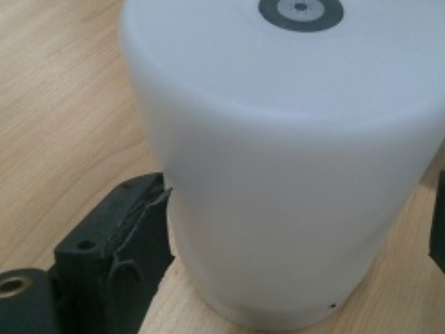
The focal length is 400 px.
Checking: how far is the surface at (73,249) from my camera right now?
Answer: ~2.7 in
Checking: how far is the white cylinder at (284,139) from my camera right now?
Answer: ~2.9 in
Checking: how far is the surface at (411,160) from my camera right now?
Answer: ~3.2 in
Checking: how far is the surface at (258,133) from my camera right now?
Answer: ~3.0 in
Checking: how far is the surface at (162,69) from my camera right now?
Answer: ~3.3 in
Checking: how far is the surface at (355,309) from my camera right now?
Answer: ~6.4 in
